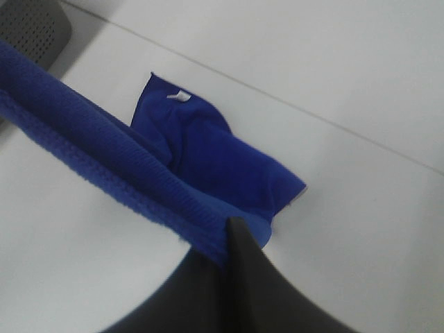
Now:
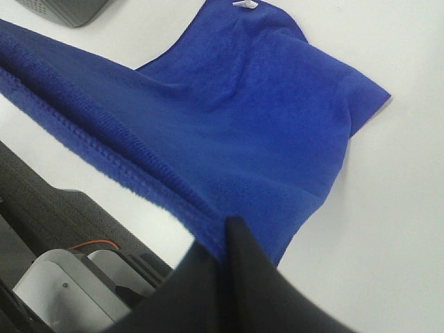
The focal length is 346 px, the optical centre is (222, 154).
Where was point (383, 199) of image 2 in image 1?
out of view
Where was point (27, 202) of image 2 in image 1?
out of view
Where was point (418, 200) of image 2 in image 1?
out of view
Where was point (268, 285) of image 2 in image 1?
on the gripper
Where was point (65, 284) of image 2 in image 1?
out of view
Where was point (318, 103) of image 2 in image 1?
hidden
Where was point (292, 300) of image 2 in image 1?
on the gripper
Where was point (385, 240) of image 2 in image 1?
out of view
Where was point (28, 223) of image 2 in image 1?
out of view
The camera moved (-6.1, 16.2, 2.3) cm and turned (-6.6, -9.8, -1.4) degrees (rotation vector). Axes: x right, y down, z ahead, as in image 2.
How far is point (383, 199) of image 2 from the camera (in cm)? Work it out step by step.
Match in image 1: out of view, so can't triangulate
Depth ≈ 43.4 cm
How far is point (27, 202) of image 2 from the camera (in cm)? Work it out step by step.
Match in image 1: out of view, so can't triangulate
Depth ≈ 144.5 cm
